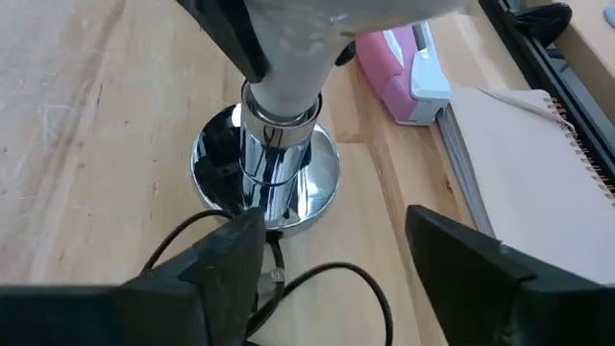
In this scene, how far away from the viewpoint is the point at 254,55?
111 mm

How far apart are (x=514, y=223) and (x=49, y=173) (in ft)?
1.01

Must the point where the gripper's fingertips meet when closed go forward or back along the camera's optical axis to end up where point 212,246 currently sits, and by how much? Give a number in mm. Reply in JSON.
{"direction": "back", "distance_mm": 33}

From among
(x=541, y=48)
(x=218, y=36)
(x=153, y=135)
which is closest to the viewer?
(x=218, y=36)

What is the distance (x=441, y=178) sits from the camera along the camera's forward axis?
9.59 inches

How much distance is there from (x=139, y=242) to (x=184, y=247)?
1.00 inches

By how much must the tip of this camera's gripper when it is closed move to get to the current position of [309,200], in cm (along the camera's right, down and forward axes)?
(-0.8, -0.1, 8.9)

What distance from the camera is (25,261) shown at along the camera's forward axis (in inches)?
6.44

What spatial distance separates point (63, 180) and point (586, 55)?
1.652ft

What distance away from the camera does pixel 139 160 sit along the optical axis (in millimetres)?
206

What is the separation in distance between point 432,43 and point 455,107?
0.201 ft

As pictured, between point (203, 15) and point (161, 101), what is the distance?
0.14 metres

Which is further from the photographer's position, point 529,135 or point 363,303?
point 529,135

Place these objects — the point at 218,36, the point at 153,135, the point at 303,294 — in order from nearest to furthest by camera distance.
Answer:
the point at 218,36
the point at 303,294
the point at 153,135

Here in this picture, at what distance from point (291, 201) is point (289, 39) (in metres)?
0.11

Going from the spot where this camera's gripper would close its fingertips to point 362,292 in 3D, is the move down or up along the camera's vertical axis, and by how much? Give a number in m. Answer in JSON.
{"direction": "down", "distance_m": 0.054}

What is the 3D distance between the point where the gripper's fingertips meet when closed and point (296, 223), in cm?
8.3

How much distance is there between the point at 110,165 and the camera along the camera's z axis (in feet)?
0.66

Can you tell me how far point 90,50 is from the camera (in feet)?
0.80

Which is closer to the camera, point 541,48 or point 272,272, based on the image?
point 272,272

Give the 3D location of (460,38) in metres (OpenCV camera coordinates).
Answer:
(0.173, -0.150, 0.348)

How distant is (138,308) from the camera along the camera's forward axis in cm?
4.1

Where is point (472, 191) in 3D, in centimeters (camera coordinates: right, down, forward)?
(12.3, 1.4, 23.0)

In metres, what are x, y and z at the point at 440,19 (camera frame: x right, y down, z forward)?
(0.156, -0.178, 0.360)

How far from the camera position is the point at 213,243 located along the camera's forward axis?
0.253 ft

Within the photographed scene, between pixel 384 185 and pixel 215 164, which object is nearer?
pixel 215 164

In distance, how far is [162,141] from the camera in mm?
216
